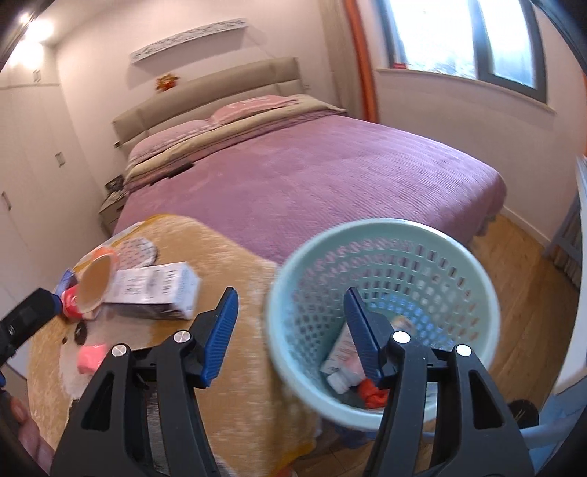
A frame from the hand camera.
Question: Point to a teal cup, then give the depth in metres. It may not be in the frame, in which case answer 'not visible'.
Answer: not visible

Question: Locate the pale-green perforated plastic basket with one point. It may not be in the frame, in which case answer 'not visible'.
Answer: (382, 235)

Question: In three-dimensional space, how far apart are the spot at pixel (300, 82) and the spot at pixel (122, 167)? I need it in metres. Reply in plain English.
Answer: It's about 2.05m.

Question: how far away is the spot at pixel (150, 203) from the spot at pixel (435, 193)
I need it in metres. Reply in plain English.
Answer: Just about 1.27m.

